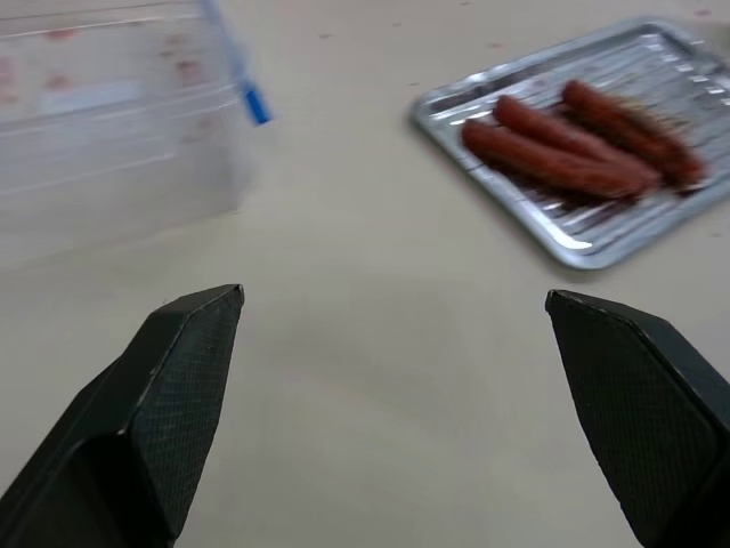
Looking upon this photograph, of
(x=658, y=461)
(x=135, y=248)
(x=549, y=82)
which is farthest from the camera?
(x=549, y=82)

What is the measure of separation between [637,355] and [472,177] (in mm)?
177

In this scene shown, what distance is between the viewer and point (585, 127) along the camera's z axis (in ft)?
0.862

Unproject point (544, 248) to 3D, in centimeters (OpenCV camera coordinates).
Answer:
(8.9, -1.4, 20.8)

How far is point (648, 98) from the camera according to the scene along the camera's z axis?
282 mm

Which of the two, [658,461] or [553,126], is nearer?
[658,461]

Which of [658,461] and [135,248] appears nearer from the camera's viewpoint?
[658,461]

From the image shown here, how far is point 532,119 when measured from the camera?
243 mm

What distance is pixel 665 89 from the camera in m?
0.288

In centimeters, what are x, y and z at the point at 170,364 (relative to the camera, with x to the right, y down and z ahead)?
(-2.6, 1.2, 6.4)

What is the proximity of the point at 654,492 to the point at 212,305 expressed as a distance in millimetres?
77

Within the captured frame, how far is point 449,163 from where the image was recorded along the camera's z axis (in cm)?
23.8

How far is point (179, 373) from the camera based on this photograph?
67 mm

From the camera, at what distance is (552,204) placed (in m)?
0.224

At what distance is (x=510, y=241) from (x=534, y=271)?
19 mm

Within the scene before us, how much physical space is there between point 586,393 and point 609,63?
0.301 m

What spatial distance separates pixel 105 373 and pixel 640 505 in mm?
82

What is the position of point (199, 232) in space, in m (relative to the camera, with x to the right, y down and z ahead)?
(-0.068, -0.020, 0.197)

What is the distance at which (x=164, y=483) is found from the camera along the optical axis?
2.47 inches

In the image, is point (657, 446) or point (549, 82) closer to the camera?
point (657, 446)

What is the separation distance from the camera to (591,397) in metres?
0.082

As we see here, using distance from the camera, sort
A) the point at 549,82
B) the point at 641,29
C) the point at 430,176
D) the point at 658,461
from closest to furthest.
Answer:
1. the point at 658,461
2. the point at 430,176
3. the point at 549,82
4. the point at 641,29

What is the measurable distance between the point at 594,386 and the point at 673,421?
19 millimetres
